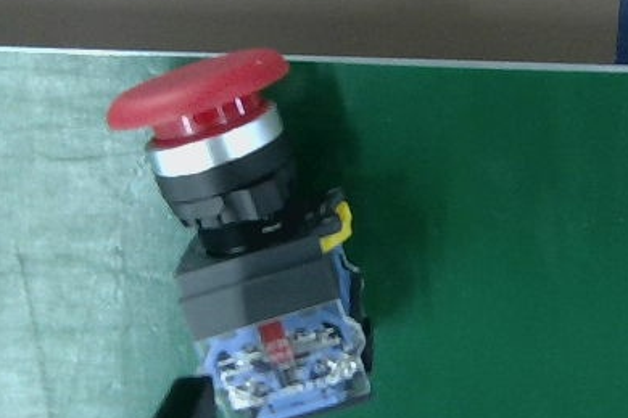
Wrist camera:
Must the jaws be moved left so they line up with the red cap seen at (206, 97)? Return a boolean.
True

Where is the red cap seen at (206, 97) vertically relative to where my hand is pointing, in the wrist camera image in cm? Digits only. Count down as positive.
-6.3

